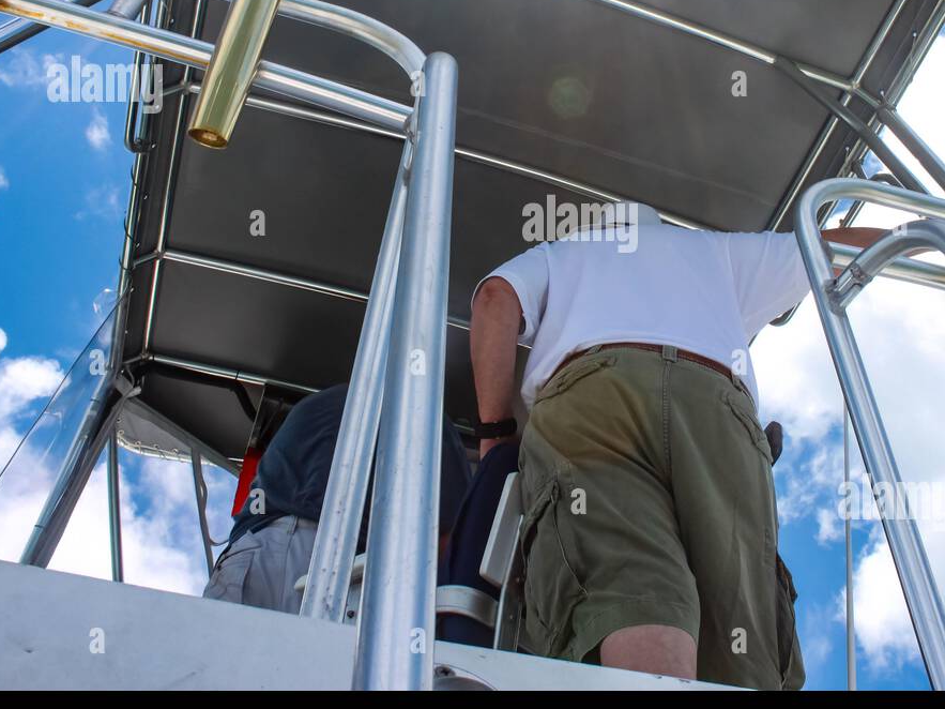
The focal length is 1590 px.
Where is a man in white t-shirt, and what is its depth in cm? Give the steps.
Pixel: (645, 441)
Edges: (621, 202), (675, 675)
Size in pixels = sqrt((675 - 621)**2 + (675 - 202)**2) = 476 px
Physical size ~ 83.3 cm
Distance from the camera = focal length * physical size / size in pixels = 1590 * 83.3 / 476 = 278.2 cm
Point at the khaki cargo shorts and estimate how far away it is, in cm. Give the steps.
Pixel: (653, 517)
Edges: (575, 359), (736, 684)
Size in pixels = sqrt((736 - 575)**2 + (684 - 359)**2) = 363 px
Physical size ~ 61.9 cm
Distance from the camera = focal length * physical size / size in pixels = 1590 * 61.9 / 363 = 271.1 cm
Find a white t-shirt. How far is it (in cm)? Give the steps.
Pixel: (653, 293)
Edges: (474, 290), (808, 282)
Size in pixels = sqrt((808 - 474)**2 + (290 - 282)**2) = 334 px
Physical size ~ 66.2 cm
Distance from the camera = focal length * physical size / size in pixels = 1590 * 66.2 / 334 = 315.1 cm
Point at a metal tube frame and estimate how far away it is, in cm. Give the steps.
Pixel: (411, 421)
Edges: (394, 689), (439, 54)
Size in pixels = sqrt((439 - 394)**2 + (689 - 54)**2) = 637 px
Physical size ~ 64.1 cm
Distance from the camera = focal length * physical size / size in pixels = 1590 * 64.1 / 637 = 160.0 cm
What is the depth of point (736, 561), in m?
2.688
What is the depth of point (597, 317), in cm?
300.9
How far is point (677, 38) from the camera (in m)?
4.271
